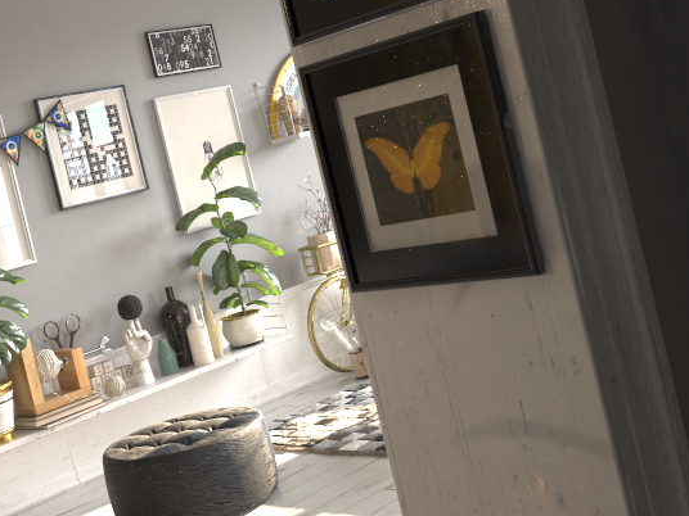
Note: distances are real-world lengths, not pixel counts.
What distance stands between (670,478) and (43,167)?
485 cm

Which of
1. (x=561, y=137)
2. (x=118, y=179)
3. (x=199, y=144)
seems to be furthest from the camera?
(x=199, y=144)

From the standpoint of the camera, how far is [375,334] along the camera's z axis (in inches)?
70.5

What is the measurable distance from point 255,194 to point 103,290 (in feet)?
3.36

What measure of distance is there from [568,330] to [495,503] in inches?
12.6

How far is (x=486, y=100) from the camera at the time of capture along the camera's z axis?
1.52 m

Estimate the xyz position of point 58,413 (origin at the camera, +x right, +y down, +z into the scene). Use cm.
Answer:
(-139, 76, 555)

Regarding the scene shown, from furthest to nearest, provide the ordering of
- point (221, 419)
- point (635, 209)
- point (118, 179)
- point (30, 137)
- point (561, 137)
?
1. point (118, 179)
2. point (30, 137)
3. point (221, 419)
4. point (635, 209)
5. point (561, 137)

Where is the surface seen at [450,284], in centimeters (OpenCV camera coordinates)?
(15, 4, 166)

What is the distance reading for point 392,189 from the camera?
5.50 feet

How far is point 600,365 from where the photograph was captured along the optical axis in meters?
1.53

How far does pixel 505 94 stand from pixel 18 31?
4894mm

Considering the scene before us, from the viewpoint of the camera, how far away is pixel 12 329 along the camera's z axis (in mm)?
5417

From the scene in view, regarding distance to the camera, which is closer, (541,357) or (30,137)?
(541,357)

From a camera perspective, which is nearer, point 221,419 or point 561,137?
point 561,137

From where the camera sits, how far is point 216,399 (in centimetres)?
660

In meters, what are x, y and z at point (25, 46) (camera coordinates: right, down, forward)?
(-1.70, -1.12, 5.91)

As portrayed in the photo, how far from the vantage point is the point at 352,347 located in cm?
678

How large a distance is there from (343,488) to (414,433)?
122 inches

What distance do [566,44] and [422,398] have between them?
1.89 ft

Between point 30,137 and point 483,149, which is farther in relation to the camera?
point 30,137

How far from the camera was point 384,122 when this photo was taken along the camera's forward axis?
1655 mm

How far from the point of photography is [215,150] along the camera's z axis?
22.0ft
